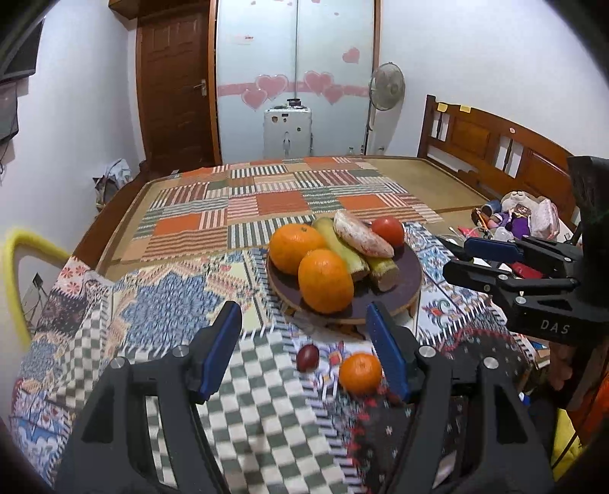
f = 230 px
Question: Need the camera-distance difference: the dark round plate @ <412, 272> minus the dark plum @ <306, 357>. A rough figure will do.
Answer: The distance from the camera to the dark round plate @ <412, 272> exceeds that to the dark plum @ <306, 357> by 8 cm.

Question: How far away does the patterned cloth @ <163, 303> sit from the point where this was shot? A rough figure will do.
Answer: The camera is separated from the patterned cloth @ <163, 303> by 25 cm.

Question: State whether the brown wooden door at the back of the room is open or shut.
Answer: The brown wooden door is shut.

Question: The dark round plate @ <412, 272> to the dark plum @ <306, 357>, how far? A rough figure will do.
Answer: Measured point to point, the dark round plate @ <412, 272> and the dark plum @ <306, 357> are 17 cm apart.

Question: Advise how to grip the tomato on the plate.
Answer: Close the fingers gently around its sides so that the soft skin isn't crushed.

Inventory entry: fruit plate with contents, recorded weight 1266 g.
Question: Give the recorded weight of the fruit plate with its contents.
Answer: The recorded weight is 1266 g.

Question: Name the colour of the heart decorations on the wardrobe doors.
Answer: The hearts are pink.

